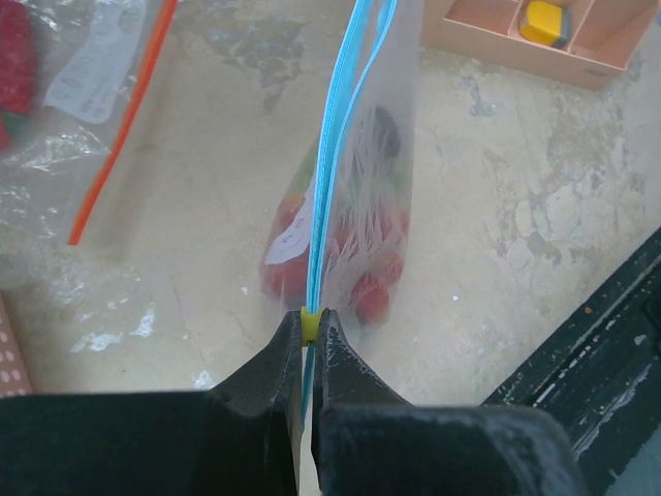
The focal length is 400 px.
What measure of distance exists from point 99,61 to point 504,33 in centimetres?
42.8

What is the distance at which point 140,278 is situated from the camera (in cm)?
34.8

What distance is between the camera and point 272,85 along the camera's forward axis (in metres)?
0.41

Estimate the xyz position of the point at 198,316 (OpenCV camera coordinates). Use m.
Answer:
(-0.121, 0.057, 0.353)

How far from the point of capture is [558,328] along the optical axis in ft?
1.43

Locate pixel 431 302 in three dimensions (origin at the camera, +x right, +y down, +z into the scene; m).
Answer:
(0.097, 0.051, 0.407)

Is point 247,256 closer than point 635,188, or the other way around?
point 247,256

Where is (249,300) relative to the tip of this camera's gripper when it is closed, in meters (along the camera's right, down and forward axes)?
(-0.070, 0.019, 0.218)

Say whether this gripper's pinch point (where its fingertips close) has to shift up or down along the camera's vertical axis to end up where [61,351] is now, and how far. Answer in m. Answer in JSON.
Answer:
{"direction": "down", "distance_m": 0.057}

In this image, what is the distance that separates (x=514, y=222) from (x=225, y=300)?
0.32 meters

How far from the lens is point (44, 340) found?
322 mm

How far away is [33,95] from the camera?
337mm

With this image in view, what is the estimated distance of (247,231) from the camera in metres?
0.38

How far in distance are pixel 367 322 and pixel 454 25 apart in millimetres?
337

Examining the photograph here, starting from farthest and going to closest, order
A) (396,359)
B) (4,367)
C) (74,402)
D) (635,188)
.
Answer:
(635,188)
(396,359)
(4,367)
(74,402)

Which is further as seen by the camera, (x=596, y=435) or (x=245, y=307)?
(x=596, y=435)

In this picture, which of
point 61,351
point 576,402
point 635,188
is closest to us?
point 61,351

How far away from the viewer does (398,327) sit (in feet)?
1.29

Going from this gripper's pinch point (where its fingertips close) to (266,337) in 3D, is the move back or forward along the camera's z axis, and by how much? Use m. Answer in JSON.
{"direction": "forward", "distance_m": 0.215}

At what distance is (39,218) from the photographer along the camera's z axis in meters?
0.34

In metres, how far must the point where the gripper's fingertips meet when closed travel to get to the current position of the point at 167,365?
0.24

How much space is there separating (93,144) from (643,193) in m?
0.63

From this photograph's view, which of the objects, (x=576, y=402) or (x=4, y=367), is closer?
(x=4, y=367)

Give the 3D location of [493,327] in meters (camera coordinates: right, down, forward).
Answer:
(0.164, 0.079, 0.417)

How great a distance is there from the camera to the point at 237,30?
0.42 m

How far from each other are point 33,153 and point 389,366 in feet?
1.23

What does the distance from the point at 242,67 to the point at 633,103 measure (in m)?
0.51
